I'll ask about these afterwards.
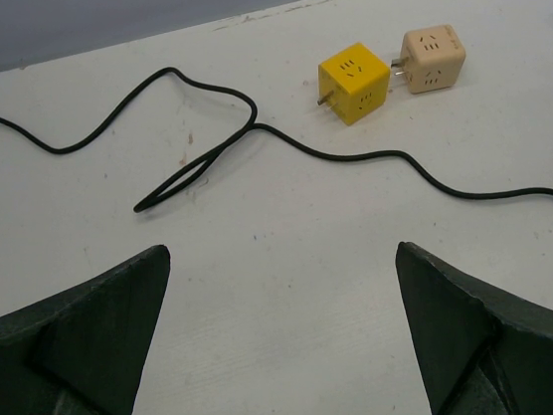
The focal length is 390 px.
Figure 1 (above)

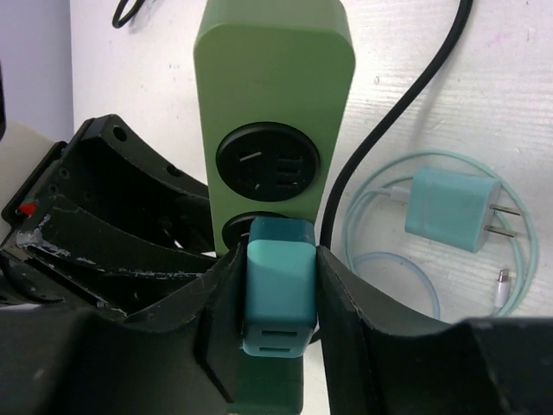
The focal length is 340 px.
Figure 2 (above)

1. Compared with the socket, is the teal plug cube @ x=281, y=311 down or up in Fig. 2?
down
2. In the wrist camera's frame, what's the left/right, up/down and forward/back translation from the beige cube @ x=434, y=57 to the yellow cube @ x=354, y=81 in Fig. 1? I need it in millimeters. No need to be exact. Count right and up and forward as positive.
-92, -31, -13
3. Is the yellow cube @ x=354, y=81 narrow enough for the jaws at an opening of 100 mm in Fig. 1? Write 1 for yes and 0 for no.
1
